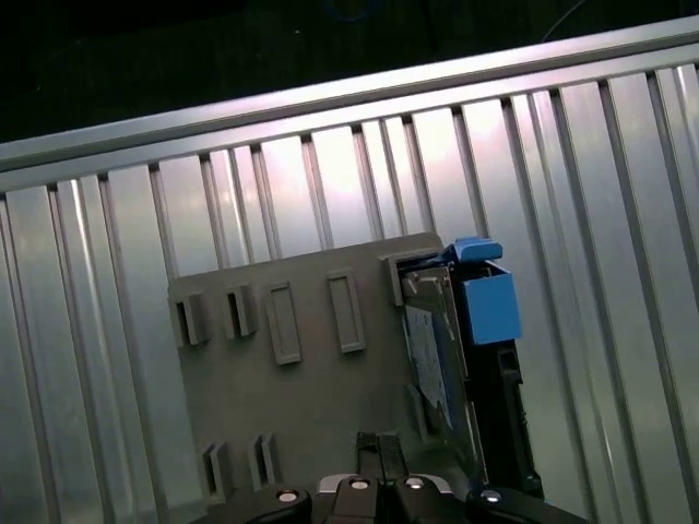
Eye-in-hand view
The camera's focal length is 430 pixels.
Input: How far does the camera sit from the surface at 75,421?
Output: Close to 31.9cm.
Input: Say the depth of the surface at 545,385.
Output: Estimated at 32.9cm.
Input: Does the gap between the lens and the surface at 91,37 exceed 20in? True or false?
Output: true
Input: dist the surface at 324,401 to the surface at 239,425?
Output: They're about 6.5cm apart.
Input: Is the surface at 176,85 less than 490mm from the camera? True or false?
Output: false
